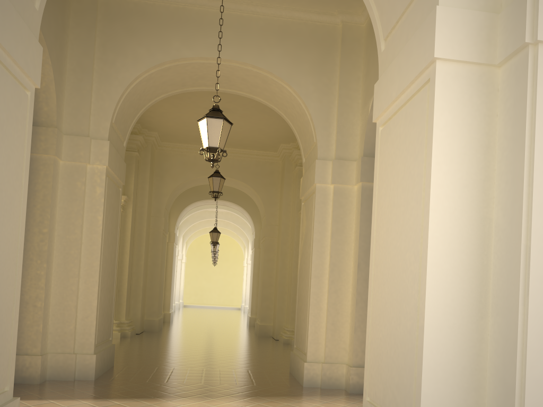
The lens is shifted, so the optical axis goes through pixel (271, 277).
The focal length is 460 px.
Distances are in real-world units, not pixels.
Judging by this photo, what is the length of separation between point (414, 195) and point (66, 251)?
5.82m

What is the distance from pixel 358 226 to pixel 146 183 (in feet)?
30.9

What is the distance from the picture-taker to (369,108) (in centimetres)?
774

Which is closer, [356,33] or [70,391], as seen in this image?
[70,391]

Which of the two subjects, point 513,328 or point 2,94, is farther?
point 2,94

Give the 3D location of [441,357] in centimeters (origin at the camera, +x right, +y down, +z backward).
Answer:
(136, 64, -370)

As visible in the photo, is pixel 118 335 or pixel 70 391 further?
pixel 118 335

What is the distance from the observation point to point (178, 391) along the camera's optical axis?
716 centimetres

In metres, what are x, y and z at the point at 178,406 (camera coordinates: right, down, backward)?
(-1.26, 1.75, -6.27)

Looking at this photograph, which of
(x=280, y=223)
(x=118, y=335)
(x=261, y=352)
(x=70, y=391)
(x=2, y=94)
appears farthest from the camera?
(x=280, y=223)

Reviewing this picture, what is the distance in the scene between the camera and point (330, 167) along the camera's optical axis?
27.0 ft

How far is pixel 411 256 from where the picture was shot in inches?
158

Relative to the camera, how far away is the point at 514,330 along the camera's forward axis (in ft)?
11.3

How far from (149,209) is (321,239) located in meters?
9.24

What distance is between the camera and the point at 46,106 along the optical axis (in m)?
7.27

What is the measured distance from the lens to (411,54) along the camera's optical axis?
4192mm

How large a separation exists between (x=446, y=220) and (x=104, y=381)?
6.08m

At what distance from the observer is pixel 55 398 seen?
6.34m

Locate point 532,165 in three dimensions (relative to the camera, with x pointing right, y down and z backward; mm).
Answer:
(1925, -827, -3431)

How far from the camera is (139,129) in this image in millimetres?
14647

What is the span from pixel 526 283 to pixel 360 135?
5.39 metres

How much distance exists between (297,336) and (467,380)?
220 inches

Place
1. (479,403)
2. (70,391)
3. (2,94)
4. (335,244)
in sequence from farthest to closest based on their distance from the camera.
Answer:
(335,244)
(70,391)
(2,94)
(479,403)
